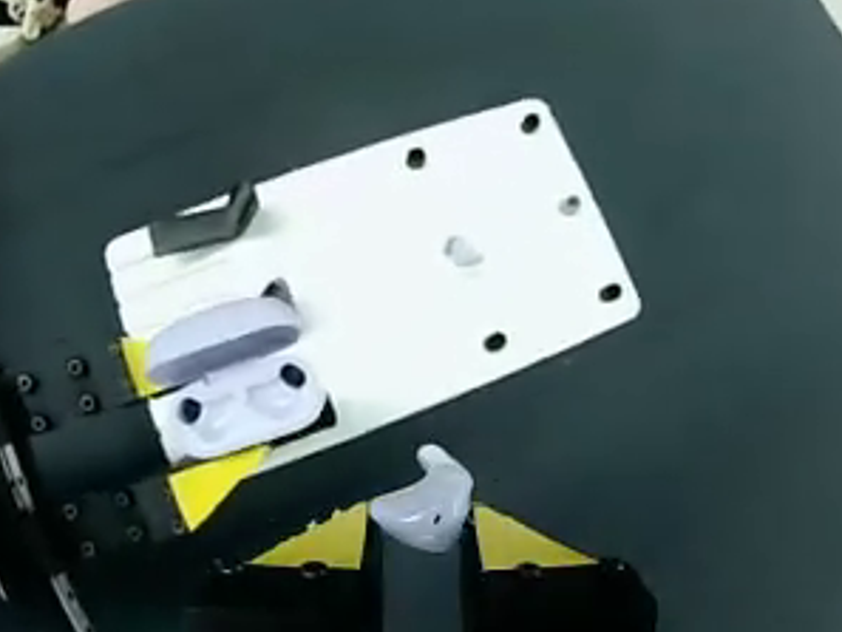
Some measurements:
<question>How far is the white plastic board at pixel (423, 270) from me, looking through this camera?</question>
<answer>34.9 cm</answer>
